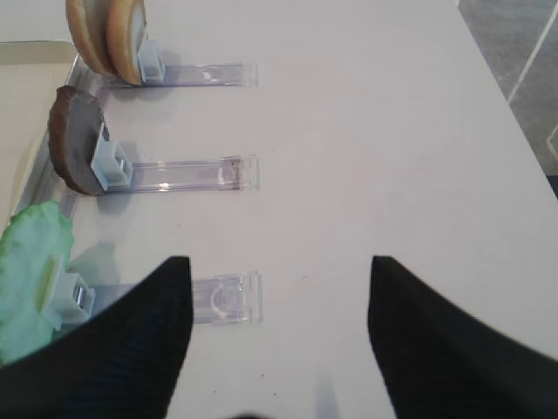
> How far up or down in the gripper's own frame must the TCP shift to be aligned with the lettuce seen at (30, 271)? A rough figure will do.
The gripper should go 7cm down.
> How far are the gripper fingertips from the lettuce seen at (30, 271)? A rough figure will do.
Around 22cm to the lettuce seen at (30, 271).
